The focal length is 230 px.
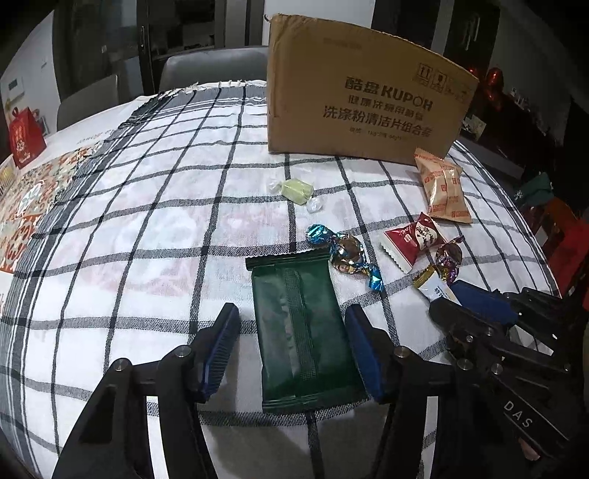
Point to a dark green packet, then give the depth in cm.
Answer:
[302,332], 11.0 cm

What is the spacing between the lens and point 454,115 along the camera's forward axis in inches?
6.85

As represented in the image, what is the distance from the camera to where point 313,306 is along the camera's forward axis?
0.390ft

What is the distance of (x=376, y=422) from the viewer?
0.089m

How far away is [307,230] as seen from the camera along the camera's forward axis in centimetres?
15.5

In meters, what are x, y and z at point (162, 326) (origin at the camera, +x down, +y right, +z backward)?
(0.044, -0.076, -0.112)

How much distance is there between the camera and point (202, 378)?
66 mm

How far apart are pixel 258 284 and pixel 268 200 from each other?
0.081 metres

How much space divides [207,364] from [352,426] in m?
0.081

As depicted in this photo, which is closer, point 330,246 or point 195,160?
point 330,246

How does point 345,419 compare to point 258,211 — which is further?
point 258,211

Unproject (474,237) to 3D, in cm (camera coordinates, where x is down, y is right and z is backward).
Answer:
(-1.4, 19.2, -18.1)

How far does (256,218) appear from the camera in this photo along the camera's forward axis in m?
0.167

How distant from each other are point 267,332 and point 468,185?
1.093ft

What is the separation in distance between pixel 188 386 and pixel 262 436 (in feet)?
0.180

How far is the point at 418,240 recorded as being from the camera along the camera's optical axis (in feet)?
0.473

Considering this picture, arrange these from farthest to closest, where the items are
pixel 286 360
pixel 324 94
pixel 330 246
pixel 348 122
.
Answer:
pixel 348 122 > pixel 324 94 > pixel 330 246 > pixel 286 360

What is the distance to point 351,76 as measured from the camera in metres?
0.153
